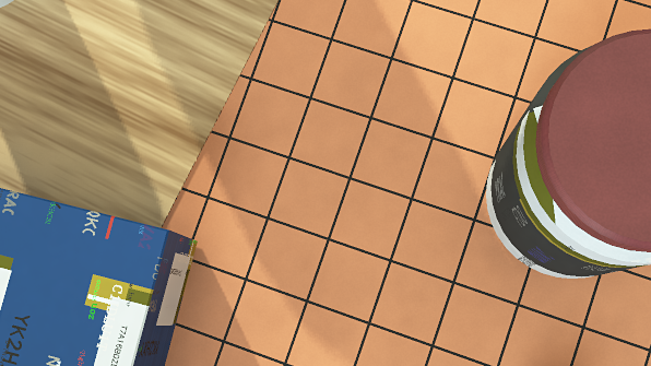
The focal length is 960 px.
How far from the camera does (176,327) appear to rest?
0.45 m

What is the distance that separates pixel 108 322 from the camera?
1.288 feet

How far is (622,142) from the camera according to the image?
300mm

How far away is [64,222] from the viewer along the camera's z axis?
0.40m

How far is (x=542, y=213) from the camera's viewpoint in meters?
0.32

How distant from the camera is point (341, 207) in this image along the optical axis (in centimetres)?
45.5

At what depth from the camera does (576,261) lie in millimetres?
355

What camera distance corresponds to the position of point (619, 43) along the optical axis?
304mm
